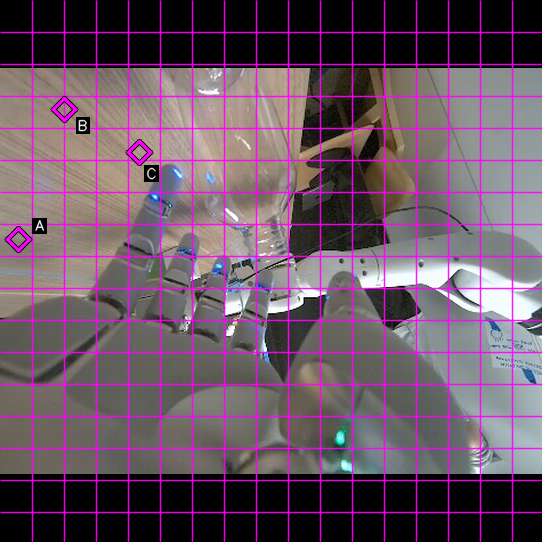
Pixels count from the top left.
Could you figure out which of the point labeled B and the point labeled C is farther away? That's the point labeled C.
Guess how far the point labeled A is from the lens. The depth is 28.6 centimeters.
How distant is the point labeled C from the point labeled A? About 20.4 centimeters apart.
